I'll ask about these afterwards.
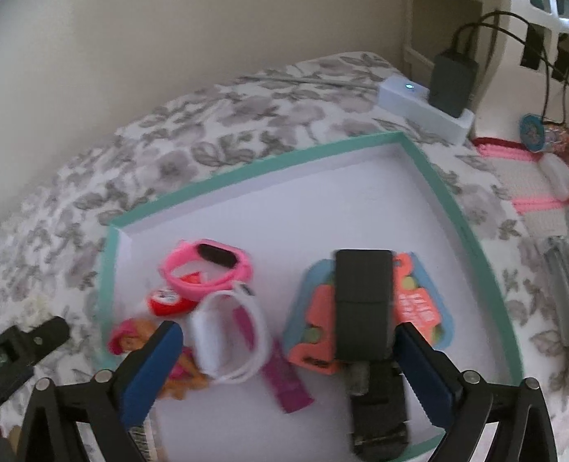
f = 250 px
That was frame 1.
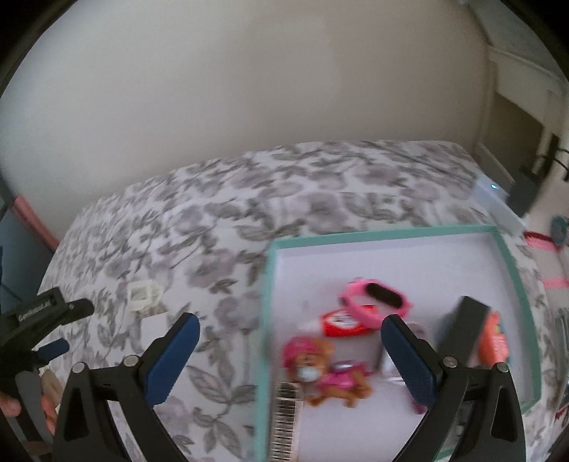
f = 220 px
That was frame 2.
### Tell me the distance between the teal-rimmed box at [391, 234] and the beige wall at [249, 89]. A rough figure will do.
39cm

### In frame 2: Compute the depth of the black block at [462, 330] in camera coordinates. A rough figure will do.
11cm

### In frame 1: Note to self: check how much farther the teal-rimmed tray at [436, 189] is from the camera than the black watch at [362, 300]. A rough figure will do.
8cm

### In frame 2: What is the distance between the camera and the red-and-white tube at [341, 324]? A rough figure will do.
18cm

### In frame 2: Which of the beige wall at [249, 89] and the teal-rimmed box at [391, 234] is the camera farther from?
The beige wall

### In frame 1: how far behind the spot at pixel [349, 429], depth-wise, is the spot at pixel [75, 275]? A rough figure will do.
11cm

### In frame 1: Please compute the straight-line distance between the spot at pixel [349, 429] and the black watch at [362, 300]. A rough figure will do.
10cm

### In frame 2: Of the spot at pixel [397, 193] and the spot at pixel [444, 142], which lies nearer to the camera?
The spot at pixel [397, 193]

